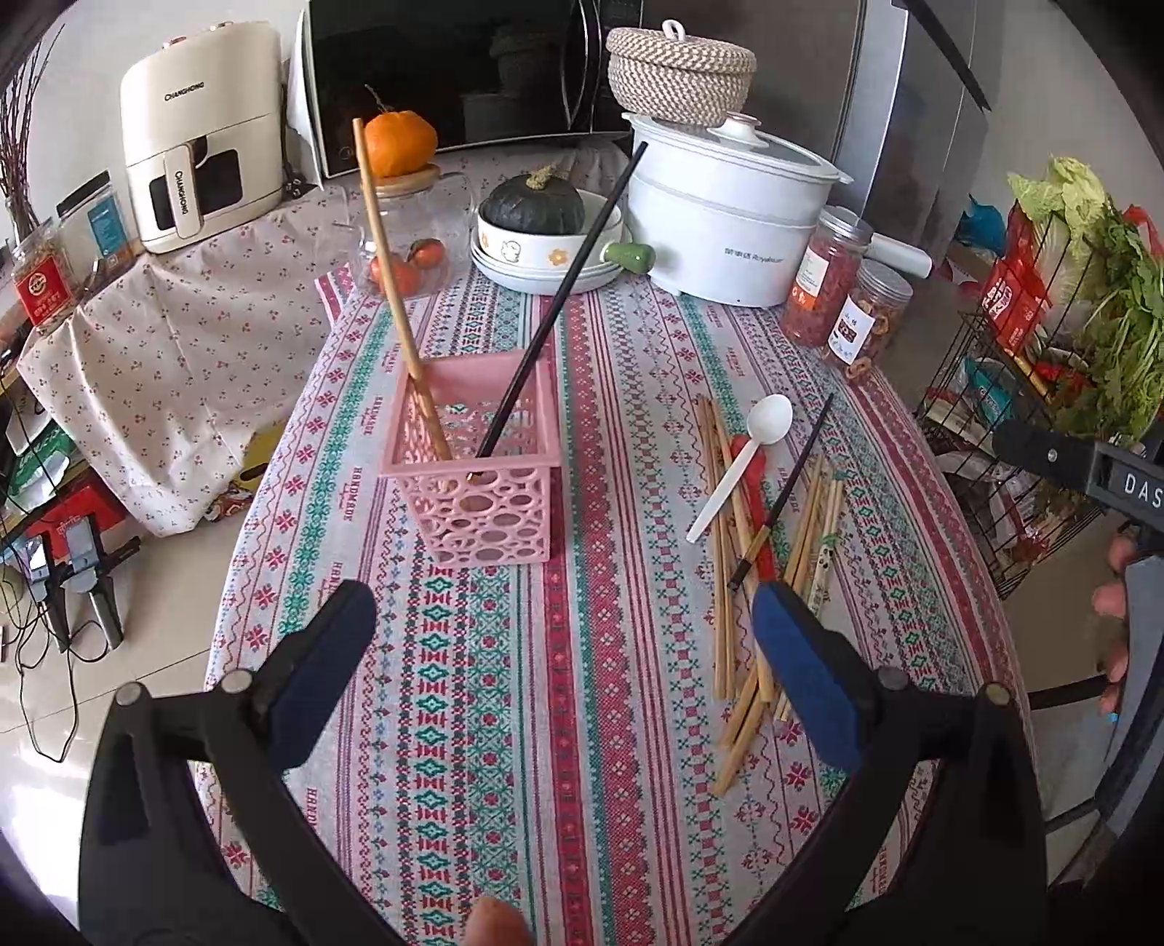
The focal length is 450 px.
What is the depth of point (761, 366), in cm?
38.2
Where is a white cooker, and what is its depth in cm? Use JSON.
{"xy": [725, 201], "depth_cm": 33.6}
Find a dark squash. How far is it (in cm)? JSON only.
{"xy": [539, 201], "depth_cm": 36.9}
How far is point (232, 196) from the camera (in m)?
0.363
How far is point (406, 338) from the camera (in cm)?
20.2
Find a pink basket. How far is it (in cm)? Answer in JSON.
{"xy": [491, 520], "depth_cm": 21.3}
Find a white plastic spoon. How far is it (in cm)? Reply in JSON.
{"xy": [770, 422], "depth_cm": 32.9}
